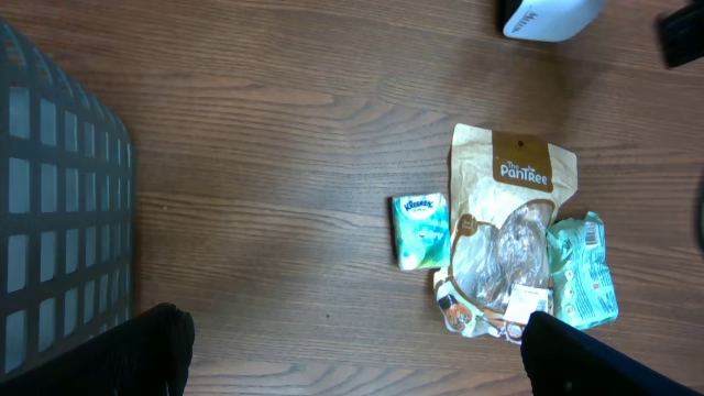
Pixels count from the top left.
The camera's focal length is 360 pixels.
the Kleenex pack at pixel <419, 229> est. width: 5.6 cm
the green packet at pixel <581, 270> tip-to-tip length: 12.0 cm
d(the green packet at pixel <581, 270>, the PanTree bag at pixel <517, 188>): 12.1 cm
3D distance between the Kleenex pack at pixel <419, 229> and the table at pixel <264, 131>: 18.8 cm
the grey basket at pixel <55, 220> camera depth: 19.1 cm
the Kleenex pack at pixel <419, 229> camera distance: 36.0 cm
